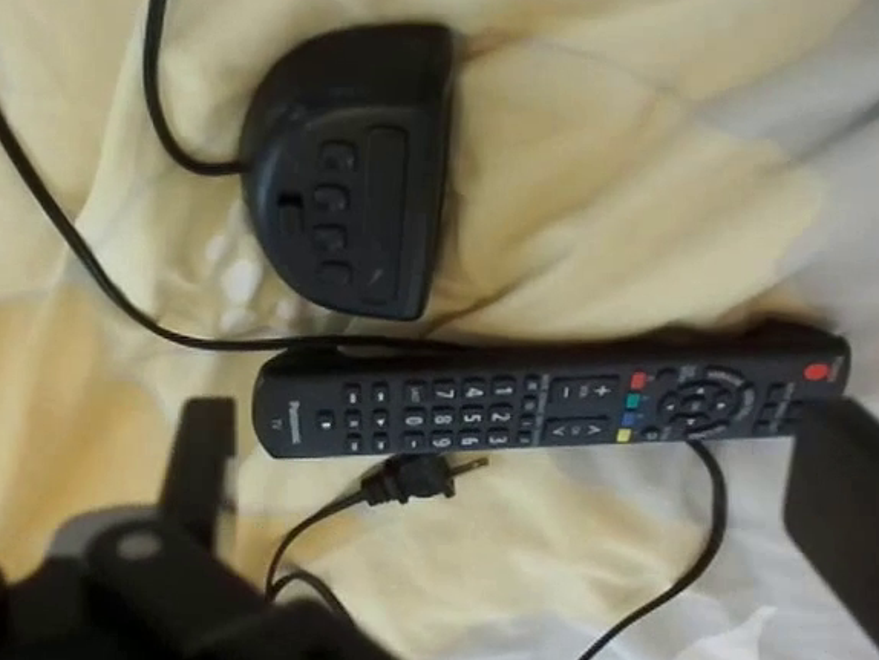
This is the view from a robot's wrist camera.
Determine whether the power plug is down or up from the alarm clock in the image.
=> down
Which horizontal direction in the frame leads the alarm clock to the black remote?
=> right
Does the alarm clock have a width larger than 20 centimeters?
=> nope
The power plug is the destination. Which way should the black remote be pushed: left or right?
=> left
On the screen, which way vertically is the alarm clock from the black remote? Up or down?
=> up
